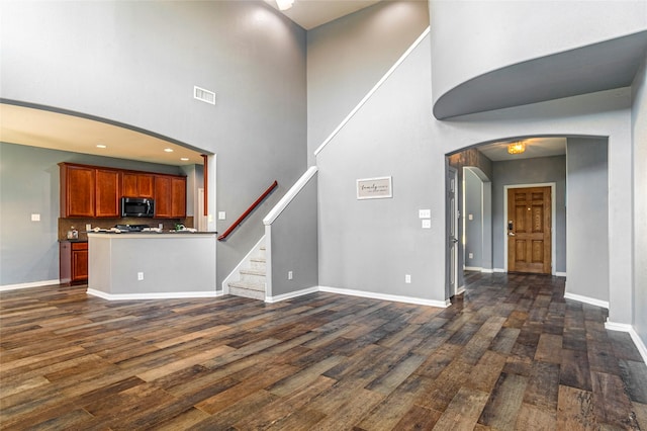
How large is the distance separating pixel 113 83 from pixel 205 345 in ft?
11.6

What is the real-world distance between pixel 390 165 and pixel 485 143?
4.56 feet

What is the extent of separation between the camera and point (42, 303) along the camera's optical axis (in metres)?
5.20

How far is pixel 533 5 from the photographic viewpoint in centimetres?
286

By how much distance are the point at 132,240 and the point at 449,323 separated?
466 centimetres

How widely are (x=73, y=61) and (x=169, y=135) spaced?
138 cm

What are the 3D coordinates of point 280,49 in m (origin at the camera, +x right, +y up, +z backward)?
(-0.86, 3.32, -6.96)

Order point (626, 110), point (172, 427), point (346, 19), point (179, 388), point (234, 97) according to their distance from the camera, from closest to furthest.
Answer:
point (172, 427) → point (179, 388) → point (626, 110) → point (234, 97) → point (346, 19)

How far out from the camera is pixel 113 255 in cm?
532

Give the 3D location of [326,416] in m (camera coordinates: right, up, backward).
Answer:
(0.02, -1.22, -2.11)

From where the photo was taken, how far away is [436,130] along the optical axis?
4.89m

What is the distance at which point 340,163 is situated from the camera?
5922mm

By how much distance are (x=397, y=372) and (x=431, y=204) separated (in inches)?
110

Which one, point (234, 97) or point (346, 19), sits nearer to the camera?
point (234, 97)

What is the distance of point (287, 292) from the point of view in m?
5.43

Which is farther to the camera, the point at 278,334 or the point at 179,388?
the point at 278,334

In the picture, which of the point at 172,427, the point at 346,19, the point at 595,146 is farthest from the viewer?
the point at 346,19

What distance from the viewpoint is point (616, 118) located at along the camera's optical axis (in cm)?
368

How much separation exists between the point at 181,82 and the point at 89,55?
1246 millimetres

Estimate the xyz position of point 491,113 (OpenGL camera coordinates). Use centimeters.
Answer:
(211, 127, -436)

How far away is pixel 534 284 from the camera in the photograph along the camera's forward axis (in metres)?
6.64

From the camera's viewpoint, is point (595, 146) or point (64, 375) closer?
point (64, 375)

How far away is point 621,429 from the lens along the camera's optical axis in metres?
1.98
